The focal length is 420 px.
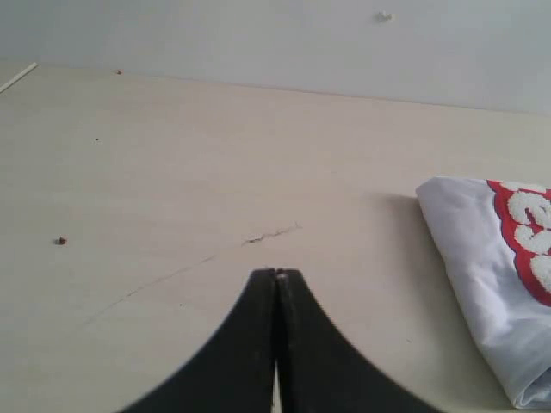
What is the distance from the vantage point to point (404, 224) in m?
0.423

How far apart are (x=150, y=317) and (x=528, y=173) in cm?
47.3

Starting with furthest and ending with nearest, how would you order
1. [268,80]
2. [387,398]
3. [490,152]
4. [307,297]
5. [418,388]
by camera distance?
[268,80] > [490,152] > [418,388] > [307,297] > [387,398]

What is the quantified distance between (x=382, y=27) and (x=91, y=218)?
18.39 inches

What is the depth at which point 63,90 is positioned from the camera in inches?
23.38

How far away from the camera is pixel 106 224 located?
0.382 m

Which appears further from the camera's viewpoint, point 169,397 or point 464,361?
point 464,361

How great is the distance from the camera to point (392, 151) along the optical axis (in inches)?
21.37

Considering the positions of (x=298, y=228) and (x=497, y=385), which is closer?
(x=497, y=385)

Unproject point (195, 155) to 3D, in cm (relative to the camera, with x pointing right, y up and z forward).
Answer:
(-9.0, 3.7, 49.0)

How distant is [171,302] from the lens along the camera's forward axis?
0.320 metres

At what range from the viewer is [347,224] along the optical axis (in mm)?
414

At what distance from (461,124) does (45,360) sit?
0.590 meters

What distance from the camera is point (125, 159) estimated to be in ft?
1.540

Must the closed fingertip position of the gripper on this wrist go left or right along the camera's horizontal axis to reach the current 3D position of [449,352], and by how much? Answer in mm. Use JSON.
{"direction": "right", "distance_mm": 125}

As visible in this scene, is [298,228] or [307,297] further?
[298,228]

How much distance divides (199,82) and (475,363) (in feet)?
1.743

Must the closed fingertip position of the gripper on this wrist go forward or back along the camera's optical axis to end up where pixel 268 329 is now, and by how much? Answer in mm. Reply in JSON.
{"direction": "back", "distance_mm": 35}

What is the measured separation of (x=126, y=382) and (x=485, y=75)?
635 mm

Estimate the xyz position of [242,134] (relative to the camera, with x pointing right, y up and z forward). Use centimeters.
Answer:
(-4.1, 6.8, 54.3)

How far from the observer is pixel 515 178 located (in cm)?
51.4

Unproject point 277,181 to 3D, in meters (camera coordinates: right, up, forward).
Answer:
(0.004, 0.007, 0.464)

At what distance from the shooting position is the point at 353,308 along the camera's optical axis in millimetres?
331

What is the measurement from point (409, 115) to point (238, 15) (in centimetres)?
29.1

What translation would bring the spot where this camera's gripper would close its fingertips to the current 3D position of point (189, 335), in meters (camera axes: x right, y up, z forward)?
(-0.061, -0.072, 0.180)

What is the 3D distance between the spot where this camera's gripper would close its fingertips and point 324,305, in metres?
0.222

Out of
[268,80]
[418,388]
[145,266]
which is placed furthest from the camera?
[268,80]
